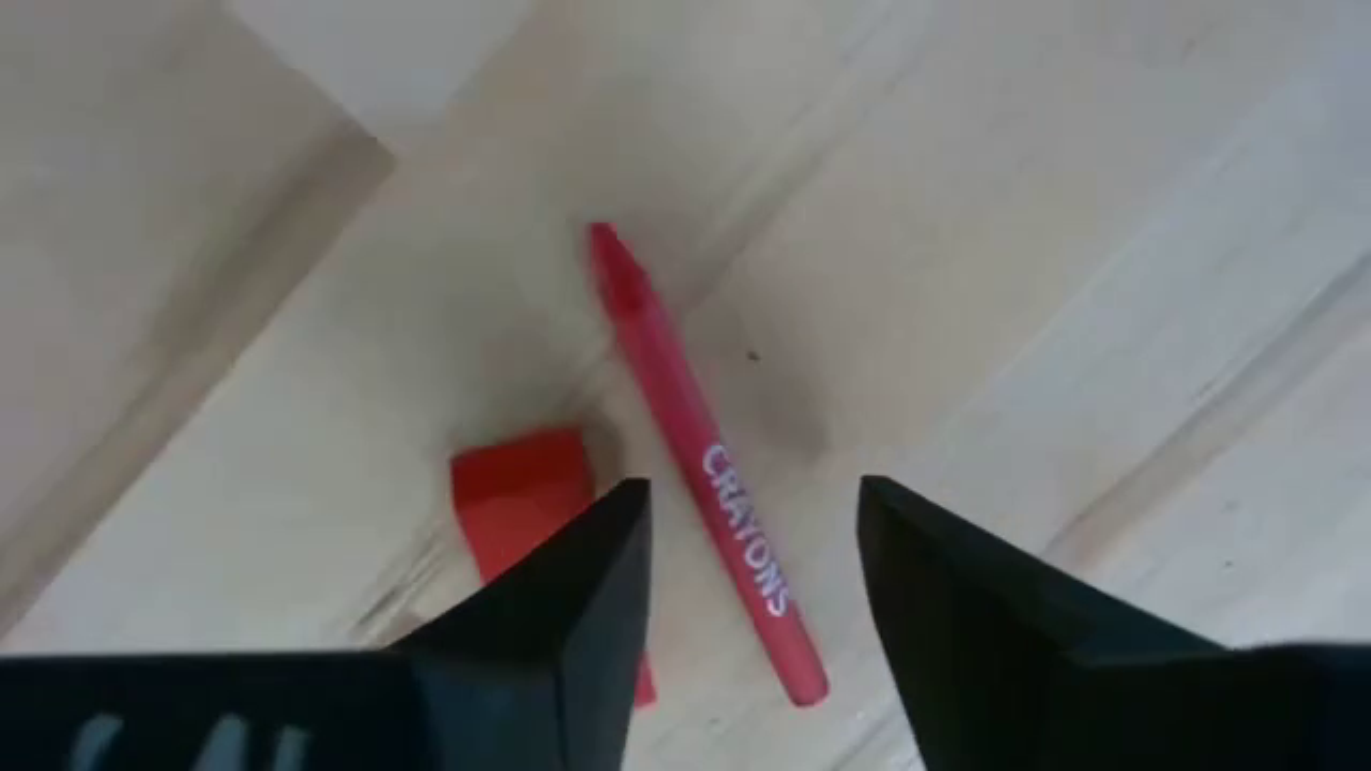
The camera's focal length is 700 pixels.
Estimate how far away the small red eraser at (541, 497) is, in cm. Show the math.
True span ≈ 2.0 cm
Edges: (460, 522), (591, 482)
Span in pixels = √((591 - 460)² + (522 - 482)²) = 137 px
Depth = focal length × true span / span in pixels = 700 × 2.0 / 137 = 10.2 cm
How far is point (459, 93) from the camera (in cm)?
9.2
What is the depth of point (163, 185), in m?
0.091
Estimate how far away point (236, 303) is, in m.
0.096
